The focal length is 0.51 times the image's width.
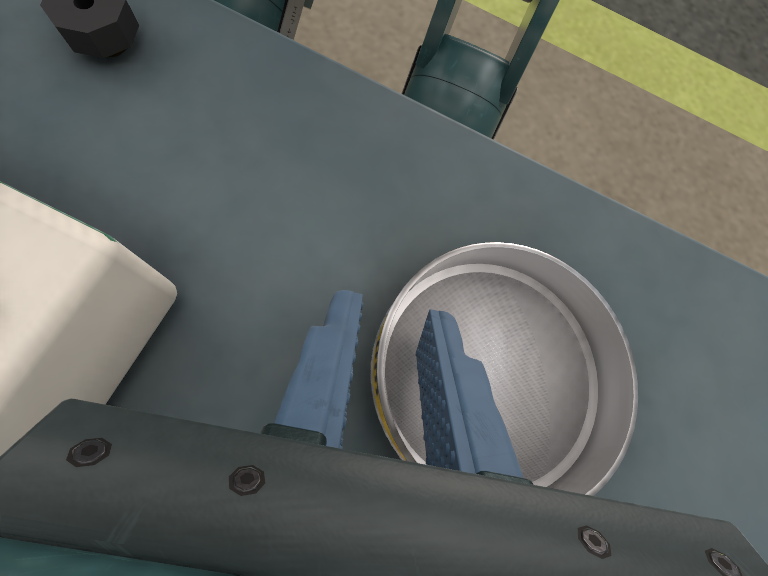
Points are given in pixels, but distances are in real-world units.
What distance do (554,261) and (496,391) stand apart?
61 millimetres

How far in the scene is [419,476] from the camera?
62 mm

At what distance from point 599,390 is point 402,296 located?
102 millimetres

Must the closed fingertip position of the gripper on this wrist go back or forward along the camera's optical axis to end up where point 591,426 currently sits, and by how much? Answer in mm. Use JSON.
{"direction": "forward", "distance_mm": 25}

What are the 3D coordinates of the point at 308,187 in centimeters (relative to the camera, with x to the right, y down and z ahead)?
(-3.8, -5.0, 20.0)

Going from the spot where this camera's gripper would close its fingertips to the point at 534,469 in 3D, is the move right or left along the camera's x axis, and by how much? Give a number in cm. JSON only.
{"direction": "right", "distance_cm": 6.1}

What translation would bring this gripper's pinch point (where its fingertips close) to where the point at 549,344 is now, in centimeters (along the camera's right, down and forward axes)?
(7.4, 1.3, 3.4)

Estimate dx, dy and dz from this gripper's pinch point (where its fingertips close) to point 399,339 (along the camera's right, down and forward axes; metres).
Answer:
(0.004, 0.009, 0.025)

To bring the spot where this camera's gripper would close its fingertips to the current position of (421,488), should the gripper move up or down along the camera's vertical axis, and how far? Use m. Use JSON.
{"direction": "down", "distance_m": 0.016}

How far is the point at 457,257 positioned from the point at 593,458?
99 millimetres

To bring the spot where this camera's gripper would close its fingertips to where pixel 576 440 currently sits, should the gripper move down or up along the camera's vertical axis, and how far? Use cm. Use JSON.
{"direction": "down", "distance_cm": 5.3}

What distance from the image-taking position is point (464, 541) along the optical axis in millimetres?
54

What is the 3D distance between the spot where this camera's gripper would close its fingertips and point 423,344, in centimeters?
1.6

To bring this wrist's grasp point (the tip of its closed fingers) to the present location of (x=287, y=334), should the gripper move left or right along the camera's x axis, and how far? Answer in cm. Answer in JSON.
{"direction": "left", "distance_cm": 4.5}

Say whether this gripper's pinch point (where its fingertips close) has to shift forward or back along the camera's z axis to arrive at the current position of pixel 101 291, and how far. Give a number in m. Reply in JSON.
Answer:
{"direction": "back", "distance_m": 0.032}

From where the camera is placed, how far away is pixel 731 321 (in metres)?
0.21

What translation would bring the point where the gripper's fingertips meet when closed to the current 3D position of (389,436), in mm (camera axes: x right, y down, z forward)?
(0, 46, 10)

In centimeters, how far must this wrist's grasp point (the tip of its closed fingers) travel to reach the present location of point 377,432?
5.4

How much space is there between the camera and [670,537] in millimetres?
62

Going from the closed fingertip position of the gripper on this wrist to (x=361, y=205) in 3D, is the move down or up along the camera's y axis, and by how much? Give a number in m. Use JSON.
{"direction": "up", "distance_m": 0.055}
